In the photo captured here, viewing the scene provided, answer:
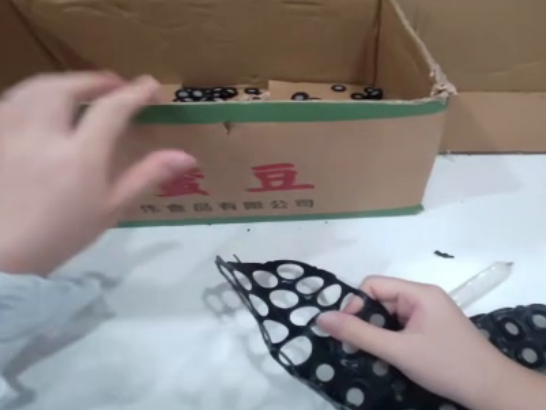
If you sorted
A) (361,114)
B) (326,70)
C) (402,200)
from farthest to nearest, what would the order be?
(326,70), (402,200), (361,114)

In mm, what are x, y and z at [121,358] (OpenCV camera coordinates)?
(-92, 129, 321)

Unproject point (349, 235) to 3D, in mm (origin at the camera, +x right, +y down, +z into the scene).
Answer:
(68, 34, 372)

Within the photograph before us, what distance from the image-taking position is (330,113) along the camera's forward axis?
0.26m

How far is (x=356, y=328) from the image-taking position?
24.4 cm

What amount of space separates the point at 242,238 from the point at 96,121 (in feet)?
0.64

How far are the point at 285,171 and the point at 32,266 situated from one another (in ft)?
0.53

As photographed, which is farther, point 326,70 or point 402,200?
point 326,70

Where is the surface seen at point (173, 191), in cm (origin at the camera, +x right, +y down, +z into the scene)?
(-7.3, -1.6, 35.9)

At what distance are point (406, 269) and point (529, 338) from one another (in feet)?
0.34

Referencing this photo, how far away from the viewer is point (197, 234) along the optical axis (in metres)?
0.41

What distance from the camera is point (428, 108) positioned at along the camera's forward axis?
255mm

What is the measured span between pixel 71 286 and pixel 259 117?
15.5 centimetres

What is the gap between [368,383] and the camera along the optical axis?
0.811 feet

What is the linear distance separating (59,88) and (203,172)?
12.0 centimetres

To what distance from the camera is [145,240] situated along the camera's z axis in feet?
1.33

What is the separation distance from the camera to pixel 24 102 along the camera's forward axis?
0.775 ft

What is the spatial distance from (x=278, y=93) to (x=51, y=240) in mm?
394

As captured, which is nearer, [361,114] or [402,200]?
[361,114]

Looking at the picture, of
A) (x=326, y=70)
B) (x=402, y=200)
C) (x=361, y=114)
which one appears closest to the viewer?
(x=361, y=114)

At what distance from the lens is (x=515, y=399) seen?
0.682ft

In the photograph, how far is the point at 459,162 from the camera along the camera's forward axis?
43.2cm
